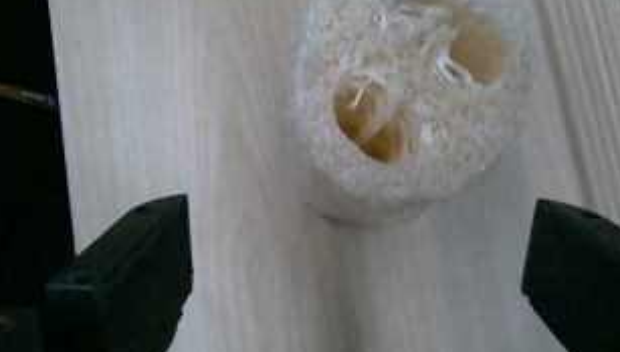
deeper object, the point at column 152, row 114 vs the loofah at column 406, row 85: The point at column 152, row 114.
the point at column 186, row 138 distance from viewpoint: 182 millimeters.
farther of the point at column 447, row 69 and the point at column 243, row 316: The point at column 243, row 316.
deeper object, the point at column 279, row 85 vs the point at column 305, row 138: The point at column 279, row 85.
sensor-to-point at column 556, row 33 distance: 187 millimeters.
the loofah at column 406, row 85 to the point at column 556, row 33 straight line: 125 millimeters.
